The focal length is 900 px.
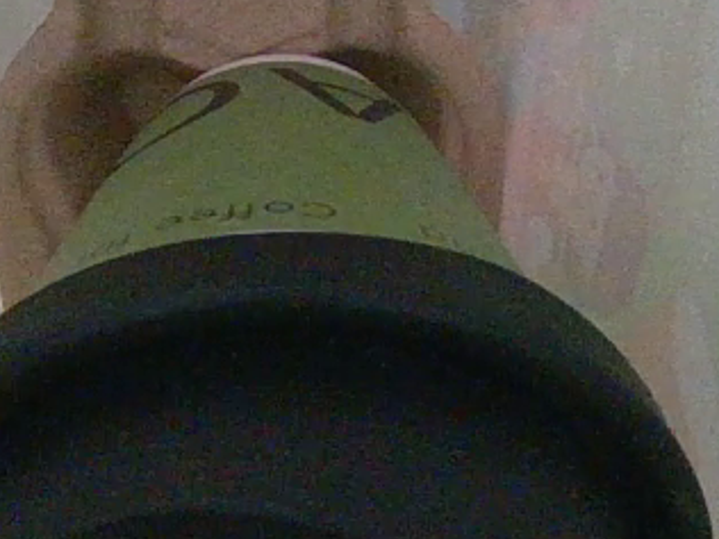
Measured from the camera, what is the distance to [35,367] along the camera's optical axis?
7.3 centimetres

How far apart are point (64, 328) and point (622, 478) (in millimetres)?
53

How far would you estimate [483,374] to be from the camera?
7.8 centimetres

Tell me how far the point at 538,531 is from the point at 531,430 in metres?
0.01

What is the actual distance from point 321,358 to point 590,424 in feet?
0.09

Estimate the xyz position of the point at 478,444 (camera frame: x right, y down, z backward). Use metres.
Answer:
(0.009, 0.014, -0.073)

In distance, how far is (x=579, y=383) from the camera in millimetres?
79

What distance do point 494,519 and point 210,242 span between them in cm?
3.3

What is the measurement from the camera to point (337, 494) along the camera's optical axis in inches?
2.53

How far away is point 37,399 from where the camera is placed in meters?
0.08

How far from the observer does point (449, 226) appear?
10.3 centimetres

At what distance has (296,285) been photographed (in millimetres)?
73

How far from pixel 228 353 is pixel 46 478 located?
0.02 m

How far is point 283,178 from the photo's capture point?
10.0 centimetres

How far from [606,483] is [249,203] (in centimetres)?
4.5

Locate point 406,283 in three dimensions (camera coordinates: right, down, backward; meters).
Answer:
(0.004, 0.001, -0.077)

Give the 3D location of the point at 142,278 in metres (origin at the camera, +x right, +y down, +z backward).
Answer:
(-0.019, 0.001, -0.075)

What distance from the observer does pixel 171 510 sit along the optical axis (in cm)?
6.2
